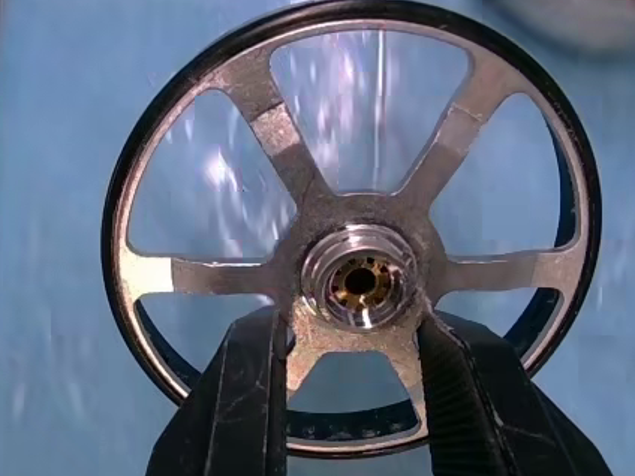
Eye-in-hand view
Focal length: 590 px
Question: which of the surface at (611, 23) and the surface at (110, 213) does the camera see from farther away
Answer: the surface at (611, 23)

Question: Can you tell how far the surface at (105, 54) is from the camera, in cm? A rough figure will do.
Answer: 17 centimeters

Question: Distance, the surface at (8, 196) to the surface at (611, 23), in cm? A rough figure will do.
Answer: 18 centimeters

